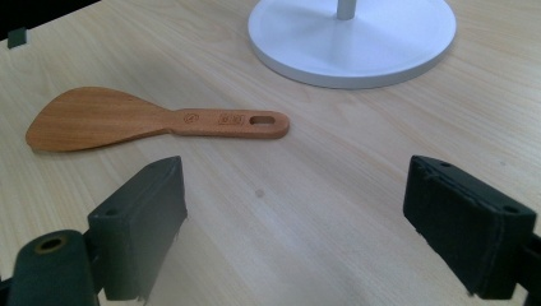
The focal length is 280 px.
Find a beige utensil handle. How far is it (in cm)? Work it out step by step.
Location: (243, 124)
Edge pixels: (173, 120), (289, 125)
Size in the image = √((289 − 173)² + (125 − 120)²) = 116 px
True size ≈ 9.4 cm
Distance from the camera = focal length × true size ÷ size in the image = 280 × 9.4 ÷ 116 = 22.7 cm
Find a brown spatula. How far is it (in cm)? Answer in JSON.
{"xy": [95, 117], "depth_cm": 23.9}
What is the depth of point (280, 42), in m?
0.273
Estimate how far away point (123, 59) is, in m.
0.301
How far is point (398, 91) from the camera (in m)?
0.233
